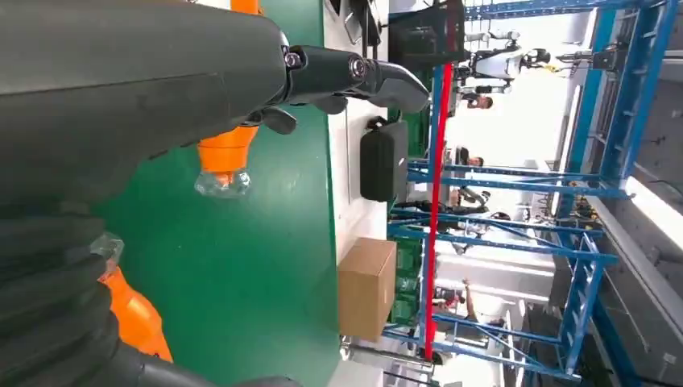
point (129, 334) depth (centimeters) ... 28.2
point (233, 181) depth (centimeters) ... 38.2
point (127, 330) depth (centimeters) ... 28.1
